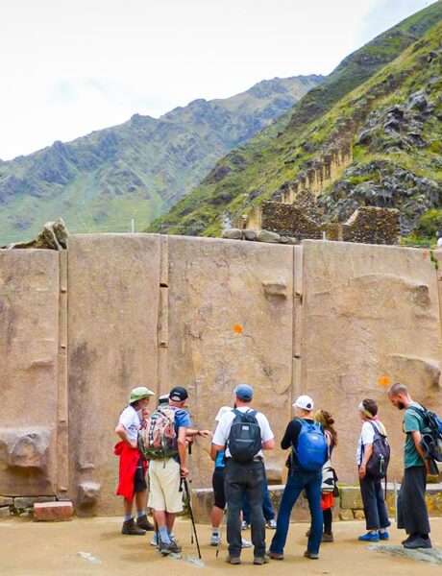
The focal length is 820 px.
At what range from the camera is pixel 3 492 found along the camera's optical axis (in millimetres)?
10031

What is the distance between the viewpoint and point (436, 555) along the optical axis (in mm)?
7777

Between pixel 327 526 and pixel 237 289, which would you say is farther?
pixel 237 289

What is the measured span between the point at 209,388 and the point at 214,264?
5.47 ft

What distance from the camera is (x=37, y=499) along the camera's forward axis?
10109mm

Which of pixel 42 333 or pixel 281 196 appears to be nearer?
pixel 42 333

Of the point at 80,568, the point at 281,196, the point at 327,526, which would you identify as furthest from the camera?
the point at 281,196

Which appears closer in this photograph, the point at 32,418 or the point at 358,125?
the point at 32,418

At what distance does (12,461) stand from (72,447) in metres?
0.76

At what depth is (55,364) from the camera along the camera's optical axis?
33.9ft

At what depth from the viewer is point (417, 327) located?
472 inches

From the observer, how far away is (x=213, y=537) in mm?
8531

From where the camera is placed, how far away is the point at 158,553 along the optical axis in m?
8.05

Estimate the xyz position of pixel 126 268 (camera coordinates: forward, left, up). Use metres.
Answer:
(10.67, 1.24, 0.26)

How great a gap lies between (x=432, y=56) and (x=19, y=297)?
57.5 metres

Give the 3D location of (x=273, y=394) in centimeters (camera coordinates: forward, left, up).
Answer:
(1113, -71, -145)

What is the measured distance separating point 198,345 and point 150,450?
9.98 feet

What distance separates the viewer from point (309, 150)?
7175 cm

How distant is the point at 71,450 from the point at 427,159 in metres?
40.3

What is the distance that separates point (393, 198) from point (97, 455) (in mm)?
34438

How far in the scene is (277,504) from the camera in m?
10.1

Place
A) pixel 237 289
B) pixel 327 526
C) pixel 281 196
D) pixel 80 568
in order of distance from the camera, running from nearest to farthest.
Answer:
pixel 80 568 → pixel 327 526 → pixel 237 289 → pixel 281 196

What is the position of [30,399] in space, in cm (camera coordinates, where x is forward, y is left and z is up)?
(1021, 239, -140)
